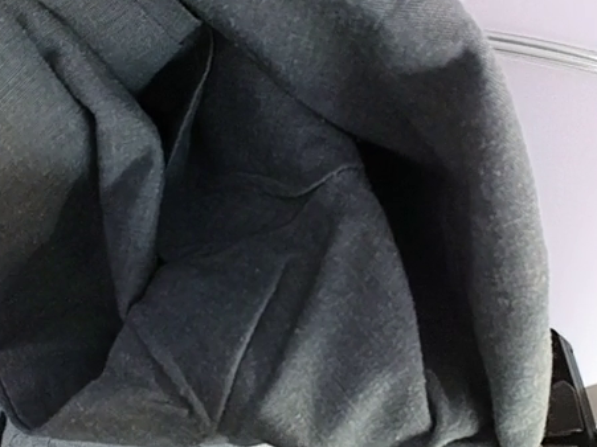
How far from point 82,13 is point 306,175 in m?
0.07

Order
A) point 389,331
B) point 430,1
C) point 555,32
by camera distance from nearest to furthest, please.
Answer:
point 430,1 → point 389,331 → point 555,32

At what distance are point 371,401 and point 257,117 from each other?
73mm

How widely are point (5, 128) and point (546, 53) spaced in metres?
0.87

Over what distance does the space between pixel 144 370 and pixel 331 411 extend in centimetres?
4.0

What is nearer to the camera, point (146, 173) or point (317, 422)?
point (317, 422)

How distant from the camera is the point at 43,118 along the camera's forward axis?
100 mm

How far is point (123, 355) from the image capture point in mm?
90

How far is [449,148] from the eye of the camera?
0.246 feet

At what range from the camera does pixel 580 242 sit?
0.67 metres

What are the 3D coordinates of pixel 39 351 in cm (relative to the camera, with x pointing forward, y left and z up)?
(10.4, 7.1, -3.3)

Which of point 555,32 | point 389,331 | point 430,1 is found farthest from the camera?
point 555,32

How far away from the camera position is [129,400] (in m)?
0.08

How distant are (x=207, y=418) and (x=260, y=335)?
0.02 meters

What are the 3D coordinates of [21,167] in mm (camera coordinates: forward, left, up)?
(98, 70, 15)

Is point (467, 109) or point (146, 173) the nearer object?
point (467, 109)

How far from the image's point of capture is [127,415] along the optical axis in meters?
0.08

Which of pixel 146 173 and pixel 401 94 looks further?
pixel 146 173

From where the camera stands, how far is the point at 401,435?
0.09 meters

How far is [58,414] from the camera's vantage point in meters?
0.09

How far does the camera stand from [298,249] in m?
0.10

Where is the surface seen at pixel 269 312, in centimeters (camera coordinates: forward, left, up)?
(9.6, 0.6, -1.9)

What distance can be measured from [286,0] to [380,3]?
20mm
